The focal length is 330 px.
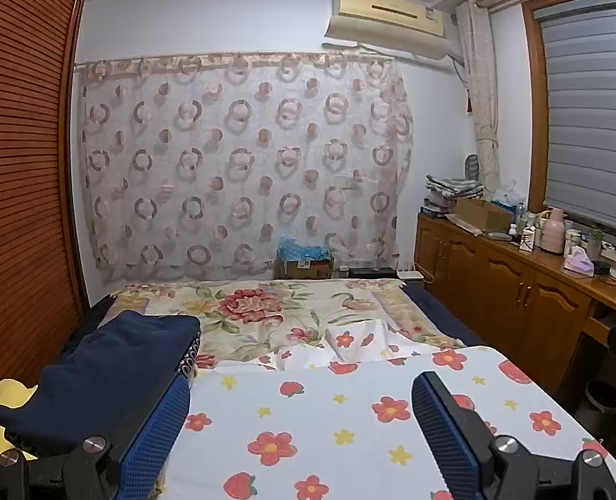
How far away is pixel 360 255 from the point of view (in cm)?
225.9

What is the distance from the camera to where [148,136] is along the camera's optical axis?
5.923ft

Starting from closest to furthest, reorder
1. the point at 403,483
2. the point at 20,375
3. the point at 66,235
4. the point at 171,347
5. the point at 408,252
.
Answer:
the point at 403,483
the point at 171,347
the point at 20,375
the point at 66,235
the point at 408,252

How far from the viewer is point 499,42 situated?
1.682 m

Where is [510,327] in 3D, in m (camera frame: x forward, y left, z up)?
(1.411, -1.017, -0.355)

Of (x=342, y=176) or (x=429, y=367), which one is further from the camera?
(x=342, y=176)

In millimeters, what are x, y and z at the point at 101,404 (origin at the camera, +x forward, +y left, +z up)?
(257, 207, -148)

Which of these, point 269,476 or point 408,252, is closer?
point 269,476

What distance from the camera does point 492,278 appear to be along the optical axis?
61.39 inches

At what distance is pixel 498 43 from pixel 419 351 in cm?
219.1

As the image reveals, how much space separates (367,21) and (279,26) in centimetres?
55.7

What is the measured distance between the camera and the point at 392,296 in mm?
1422

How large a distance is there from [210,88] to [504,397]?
6.826 ft

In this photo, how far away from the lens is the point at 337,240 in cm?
221.5

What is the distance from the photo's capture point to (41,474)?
48 millimetres

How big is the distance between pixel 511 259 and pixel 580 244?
402 millimetres

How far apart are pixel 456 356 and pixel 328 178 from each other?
1.741 m

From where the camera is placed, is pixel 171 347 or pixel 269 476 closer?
pixel 269 476

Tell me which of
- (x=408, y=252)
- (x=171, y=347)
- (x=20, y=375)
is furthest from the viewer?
(x=408, y=252)

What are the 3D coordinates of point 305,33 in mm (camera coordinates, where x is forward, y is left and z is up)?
(1846, 5, 1433)

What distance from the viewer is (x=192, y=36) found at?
5.611ft

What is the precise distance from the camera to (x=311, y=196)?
213.0 cm

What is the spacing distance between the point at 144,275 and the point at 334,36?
2000 millimetres
